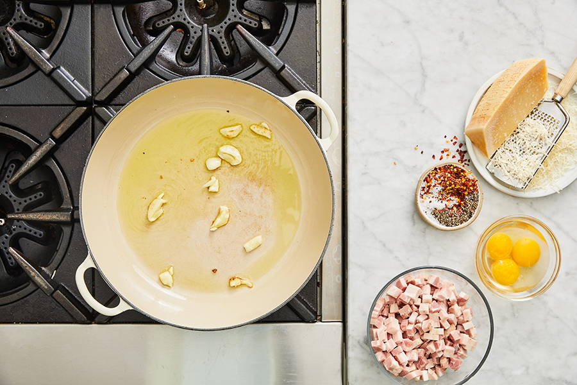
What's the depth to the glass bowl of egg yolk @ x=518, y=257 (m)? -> 0.97 m
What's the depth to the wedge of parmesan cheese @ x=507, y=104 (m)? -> 0.93 m
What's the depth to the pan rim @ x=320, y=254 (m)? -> 0.94 m
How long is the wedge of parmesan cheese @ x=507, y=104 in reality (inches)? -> 5 in
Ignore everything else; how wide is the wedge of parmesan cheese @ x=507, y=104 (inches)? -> 2 in
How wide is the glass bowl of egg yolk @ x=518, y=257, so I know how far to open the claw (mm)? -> 108 mm
